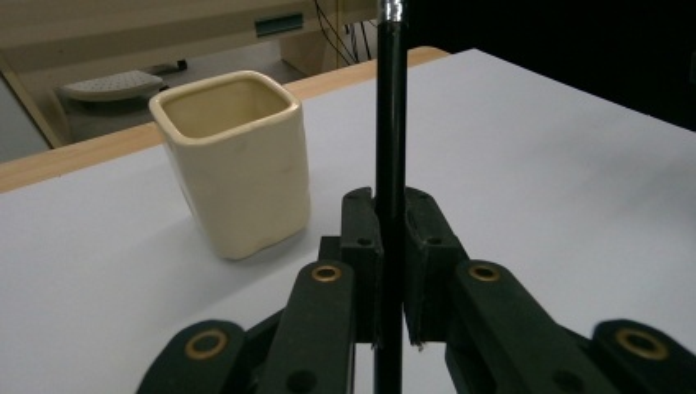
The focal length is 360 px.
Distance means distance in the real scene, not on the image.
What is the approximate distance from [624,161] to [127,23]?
139.2cm

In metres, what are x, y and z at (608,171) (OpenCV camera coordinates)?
(0.255, -0.025, 0.348)

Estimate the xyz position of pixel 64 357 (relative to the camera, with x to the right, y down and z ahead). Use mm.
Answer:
(-170, 96, 212)

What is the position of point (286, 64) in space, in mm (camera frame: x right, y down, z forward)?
(-363, -773, 2078)

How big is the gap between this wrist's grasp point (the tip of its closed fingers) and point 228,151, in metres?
0.122

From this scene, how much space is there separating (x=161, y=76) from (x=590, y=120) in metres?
2.088

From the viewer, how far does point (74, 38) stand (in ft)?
3.630

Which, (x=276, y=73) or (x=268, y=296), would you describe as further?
(x=276, y=73)

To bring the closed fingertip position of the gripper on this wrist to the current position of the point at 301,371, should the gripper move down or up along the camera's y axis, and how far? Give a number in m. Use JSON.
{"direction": "down", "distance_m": 0.016}

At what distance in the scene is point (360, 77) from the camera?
21.85 inches

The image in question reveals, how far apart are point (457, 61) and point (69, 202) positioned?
0.525 m

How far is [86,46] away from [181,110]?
122.3 cm

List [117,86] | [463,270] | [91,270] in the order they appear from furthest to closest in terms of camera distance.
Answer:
[117,86] → [91,270] → [463,270]

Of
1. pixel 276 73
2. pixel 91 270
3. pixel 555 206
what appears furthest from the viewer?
pixel 276 73

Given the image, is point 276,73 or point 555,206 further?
point 276,73

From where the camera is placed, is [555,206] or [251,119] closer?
[251,119]

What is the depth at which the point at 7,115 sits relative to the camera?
1.095 meters

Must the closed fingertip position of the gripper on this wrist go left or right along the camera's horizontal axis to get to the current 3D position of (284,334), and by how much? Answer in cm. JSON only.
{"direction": "left", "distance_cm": 1.9}

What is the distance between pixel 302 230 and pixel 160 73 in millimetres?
2106

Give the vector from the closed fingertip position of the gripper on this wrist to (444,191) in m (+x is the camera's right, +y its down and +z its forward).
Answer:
(0.078, -0.013, 0.212)

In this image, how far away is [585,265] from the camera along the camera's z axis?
10.42 inches

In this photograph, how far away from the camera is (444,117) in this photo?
1.392 feet

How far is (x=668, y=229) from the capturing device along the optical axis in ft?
0.957

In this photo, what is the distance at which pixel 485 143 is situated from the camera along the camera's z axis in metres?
0.383

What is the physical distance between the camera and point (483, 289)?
64 millimetres

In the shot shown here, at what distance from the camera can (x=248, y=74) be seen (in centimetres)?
25.8

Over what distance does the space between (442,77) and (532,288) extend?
34.8 cm
